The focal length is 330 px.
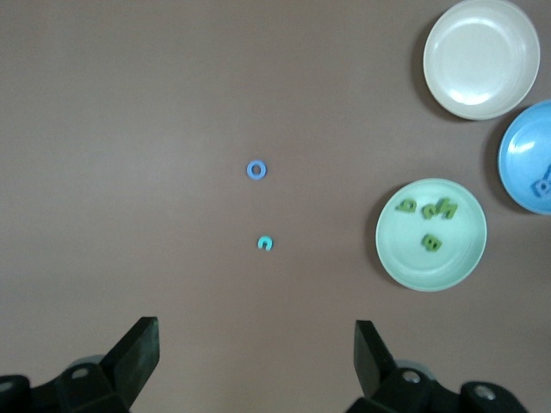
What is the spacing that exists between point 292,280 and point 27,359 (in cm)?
51.4

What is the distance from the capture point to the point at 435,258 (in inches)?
23.84

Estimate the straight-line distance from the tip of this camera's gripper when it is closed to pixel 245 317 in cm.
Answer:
47.5

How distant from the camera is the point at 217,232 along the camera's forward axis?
0.60 m

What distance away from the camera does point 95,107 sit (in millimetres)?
577

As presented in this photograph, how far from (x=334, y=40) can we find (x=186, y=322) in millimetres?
570

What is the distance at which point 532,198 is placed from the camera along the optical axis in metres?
0.59

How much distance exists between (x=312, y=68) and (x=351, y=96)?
84 millimetres

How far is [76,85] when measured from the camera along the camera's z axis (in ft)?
1.88

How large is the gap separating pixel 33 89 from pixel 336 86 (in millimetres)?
526

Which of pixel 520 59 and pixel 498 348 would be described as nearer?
pixel 520 59

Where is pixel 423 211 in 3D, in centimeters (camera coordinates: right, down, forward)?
(26.0, 0.2, 59.8)

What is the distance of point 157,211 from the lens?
1.955 ft

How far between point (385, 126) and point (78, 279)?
2.028 feet

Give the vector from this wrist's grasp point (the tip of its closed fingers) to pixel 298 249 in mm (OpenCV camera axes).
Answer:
(47, 10, 443)

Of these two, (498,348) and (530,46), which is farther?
(498,348)

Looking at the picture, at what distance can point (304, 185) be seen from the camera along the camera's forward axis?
597 mm

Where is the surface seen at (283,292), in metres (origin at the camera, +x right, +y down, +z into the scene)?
(0.010, 0.152, 0.614)

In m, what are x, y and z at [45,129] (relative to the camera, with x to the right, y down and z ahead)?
(-0.408, -0.141, 0.579)

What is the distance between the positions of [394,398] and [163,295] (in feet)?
1.91

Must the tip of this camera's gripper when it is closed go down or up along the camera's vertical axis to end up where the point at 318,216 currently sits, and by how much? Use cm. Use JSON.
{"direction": "up", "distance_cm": 5.1}

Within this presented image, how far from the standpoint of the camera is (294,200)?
59.9 centimetres

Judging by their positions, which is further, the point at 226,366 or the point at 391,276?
the point at 226,366

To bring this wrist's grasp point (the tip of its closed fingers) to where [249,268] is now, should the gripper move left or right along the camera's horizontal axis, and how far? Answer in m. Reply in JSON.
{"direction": "left", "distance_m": 0.042}

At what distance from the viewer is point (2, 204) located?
589 mm
